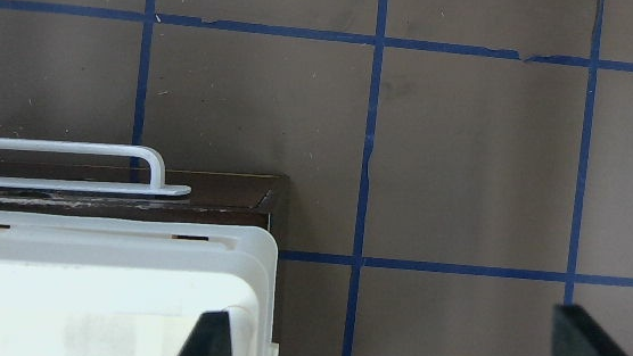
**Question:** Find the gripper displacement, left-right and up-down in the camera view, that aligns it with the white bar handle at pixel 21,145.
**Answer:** left by 28.0 cm; up by 1.5 cm

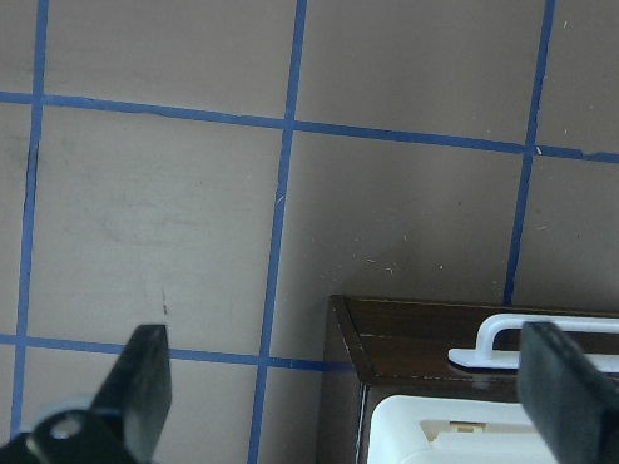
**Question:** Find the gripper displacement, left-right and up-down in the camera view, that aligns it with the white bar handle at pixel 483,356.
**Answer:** right by 11.2 cm; down by 13.2 cm

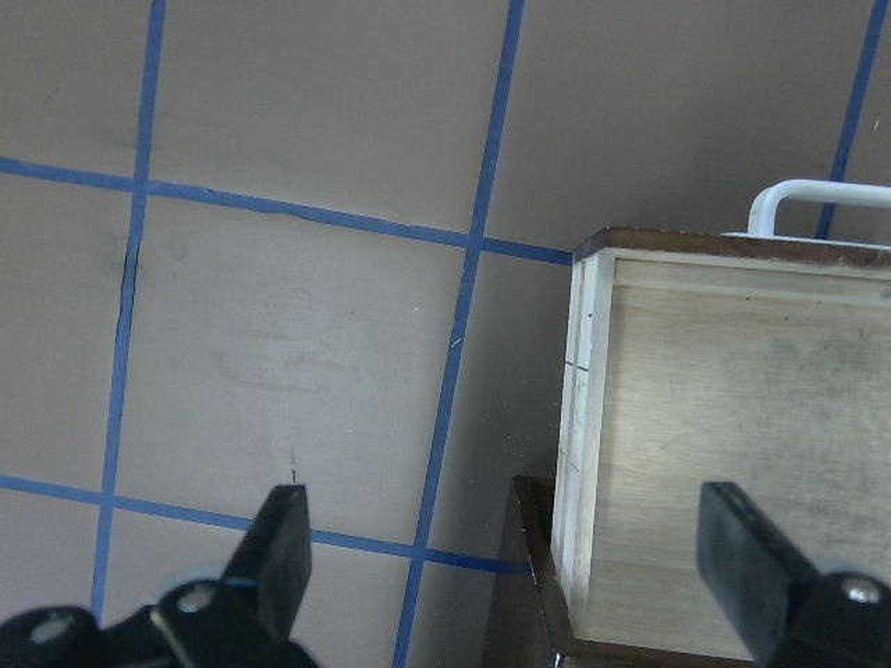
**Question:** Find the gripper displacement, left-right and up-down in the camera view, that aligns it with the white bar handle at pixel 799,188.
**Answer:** right by 17.3 cm; up by 7.5 cm

